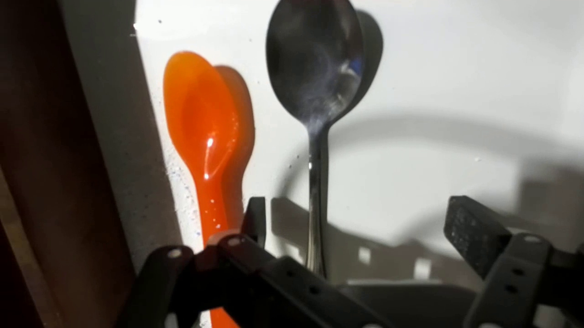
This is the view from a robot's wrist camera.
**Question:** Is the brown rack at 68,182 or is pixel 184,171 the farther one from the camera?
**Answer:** Of the brown rack at 68,182 and pixel 184,171, the more remote from the camera is pixel 184,171.

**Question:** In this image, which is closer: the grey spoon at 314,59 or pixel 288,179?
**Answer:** Of the grey spoon at 314,59 and pixel 288,179, the shallower in depth is the grey spoon at 314,59.

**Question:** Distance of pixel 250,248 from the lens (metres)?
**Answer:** The distance from the camera to pixel 250,248 is 0.112 m.

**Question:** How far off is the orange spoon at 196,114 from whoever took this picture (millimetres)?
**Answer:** The range from the camera to the orange spoon at 196,114 is 150 mm.

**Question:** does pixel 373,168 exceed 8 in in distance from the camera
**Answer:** no

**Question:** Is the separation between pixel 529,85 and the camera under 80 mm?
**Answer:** no

